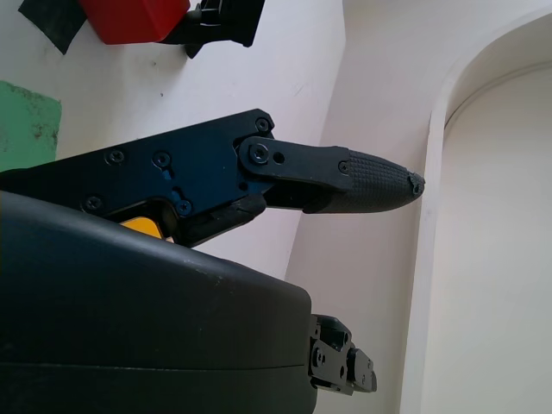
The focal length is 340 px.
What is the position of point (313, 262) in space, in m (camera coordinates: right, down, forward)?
(0.075, 0.135, 0.840)

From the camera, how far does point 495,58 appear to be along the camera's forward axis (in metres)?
0.99

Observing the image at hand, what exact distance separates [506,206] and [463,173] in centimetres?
14.5

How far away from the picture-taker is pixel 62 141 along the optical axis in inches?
7.99

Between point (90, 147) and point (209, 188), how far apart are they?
0.584 ft

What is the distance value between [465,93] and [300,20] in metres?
0.70

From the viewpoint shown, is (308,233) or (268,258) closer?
(268,258)

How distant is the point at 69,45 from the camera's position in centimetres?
19.9

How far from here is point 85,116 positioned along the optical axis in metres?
0.22

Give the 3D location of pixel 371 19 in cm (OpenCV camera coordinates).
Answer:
(31.2, -66.7, 119.1)

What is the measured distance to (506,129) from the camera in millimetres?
969

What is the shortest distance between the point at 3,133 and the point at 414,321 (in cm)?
69.6

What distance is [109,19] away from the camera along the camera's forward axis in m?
0.20

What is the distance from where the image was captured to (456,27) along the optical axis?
1.10 meters

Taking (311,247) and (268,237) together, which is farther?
(311,247)

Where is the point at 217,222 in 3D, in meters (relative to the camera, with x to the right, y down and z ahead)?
(-0.017, 0.004, 0.087)

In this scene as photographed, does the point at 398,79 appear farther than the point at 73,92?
Yes

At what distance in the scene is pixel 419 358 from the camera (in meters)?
0.64

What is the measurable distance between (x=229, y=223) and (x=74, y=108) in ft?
0.58

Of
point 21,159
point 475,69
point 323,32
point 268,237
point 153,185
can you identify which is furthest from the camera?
point 475,69

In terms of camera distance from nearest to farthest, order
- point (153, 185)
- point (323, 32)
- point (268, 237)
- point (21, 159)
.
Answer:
point (153, 185) < point (21, 159) < point (268, 237) < point (323, 32)

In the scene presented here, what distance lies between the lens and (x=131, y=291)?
2.22 inches

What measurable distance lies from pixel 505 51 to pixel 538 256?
59.9 centimetres
